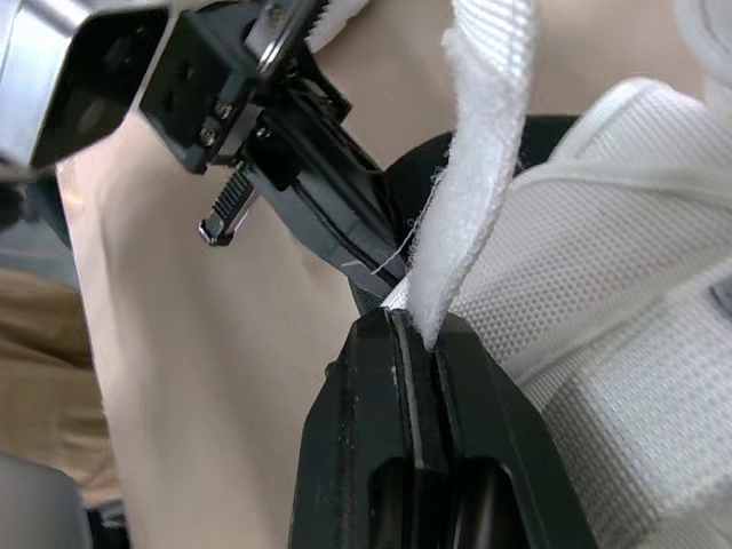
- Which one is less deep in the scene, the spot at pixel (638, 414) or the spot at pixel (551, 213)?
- the spot at pixel (638, 414)
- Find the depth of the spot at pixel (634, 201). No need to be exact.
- 9 centimeters
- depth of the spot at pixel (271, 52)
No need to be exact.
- 13 centimeters
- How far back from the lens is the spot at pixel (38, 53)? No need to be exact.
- 9 centimeters
